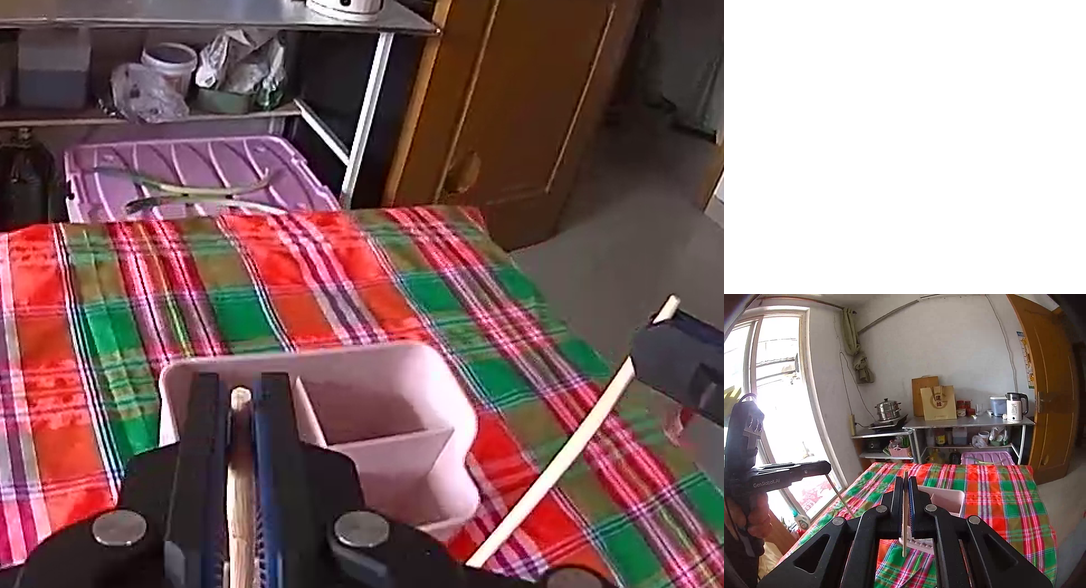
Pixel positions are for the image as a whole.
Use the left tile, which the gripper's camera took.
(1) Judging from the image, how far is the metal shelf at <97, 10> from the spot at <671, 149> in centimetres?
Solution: 323.5 cm
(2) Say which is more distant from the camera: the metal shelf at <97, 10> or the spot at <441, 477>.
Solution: the metal shelf at <97, 10>
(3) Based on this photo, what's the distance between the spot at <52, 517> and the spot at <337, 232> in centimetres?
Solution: 40.6 cm
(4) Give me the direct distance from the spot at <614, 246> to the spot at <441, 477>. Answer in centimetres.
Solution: 223.2 cm
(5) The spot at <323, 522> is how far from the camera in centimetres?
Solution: 8.8 cm
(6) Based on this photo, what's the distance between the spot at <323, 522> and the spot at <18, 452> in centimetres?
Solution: 38.3 cm
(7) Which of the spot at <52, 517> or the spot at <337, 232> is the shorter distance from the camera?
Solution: the spot at <52, 517>
